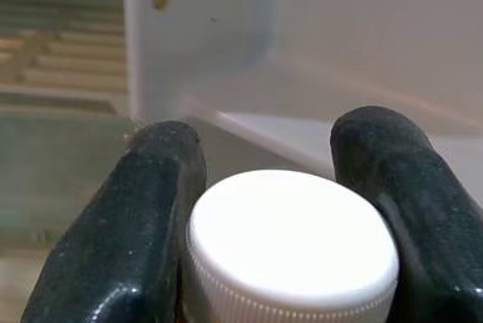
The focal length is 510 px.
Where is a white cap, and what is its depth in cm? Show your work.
Location: (290, 265)
Opposite edges: (187, 251), (388, 305)
Size in pixels = sqrt((388 - 187)^2 + (305 - 251)^2) = 208 px
Actual size ≈ 2.5 cm
Depth = focal length * actual size / size in pixels = 510 * 2.5 / 208 = 6.1 cm
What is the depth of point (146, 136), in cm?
8.6
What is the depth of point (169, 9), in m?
0.243
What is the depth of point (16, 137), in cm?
54.8
